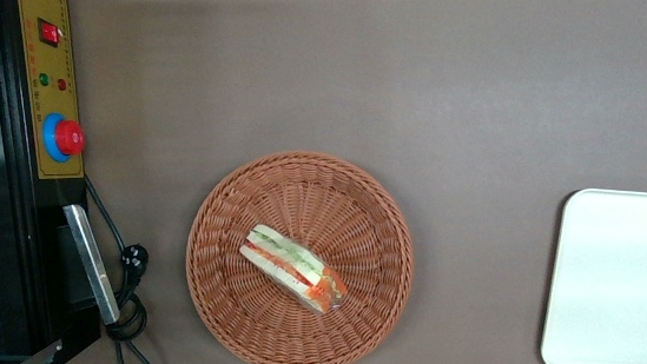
Please work out how wide the sandwich at (292, 267) is. [cm] No need to be exact. Tell me briefly. The sandwich at (292, 267): about 5 cm.
What depth does the camera see the basket at (212, 302) at, in cm? No need to be exact. Tell me briefly. I'd estimate 61 cm.
The sandwich at (292, 267): how long, in cm? No need to be exact. Tell me briefly. 15 cm, roughly.
Estimate the camera's range to the sandwich at (292, 267). [cm] No need to be exact. Tell me briefly. Looks like 54 cm.
